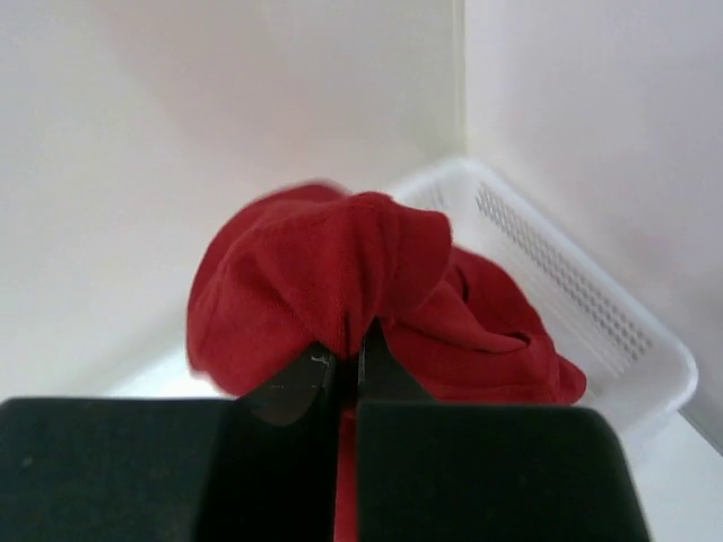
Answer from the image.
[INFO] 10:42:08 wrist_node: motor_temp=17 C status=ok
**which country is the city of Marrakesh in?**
Morocco

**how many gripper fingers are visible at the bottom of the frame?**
two

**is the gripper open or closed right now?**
closed, pinching something

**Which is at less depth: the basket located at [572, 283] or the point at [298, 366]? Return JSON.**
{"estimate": "point at [298, 366]"}

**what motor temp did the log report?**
The log reported a motor temp of 17 C.

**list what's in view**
red cloth, white basket, dark gripper fingers, white walls

